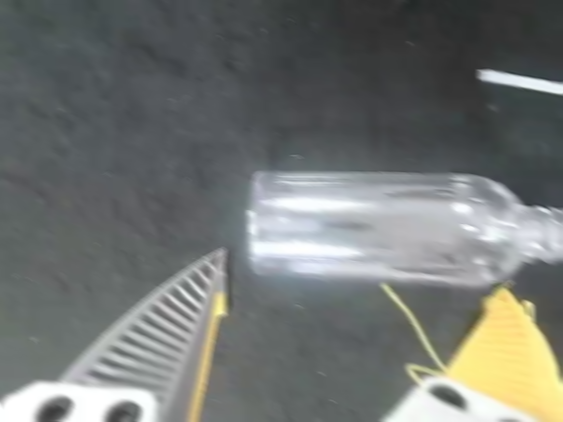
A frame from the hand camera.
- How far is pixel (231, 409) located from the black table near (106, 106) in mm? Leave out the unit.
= 192
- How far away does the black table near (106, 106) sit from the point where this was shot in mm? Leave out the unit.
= 194
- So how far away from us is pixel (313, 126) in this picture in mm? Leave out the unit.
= 170
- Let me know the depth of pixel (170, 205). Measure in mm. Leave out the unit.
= 205
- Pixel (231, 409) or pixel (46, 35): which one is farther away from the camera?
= pixel (231, 409)
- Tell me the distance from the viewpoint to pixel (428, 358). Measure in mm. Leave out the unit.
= 197
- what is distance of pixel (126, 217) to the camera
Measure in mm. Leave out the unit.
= 216
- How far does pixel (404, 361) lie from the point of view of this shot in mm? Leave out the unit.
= 202
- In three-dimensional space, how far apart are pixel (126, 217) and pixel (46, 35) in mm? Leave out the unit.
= 95
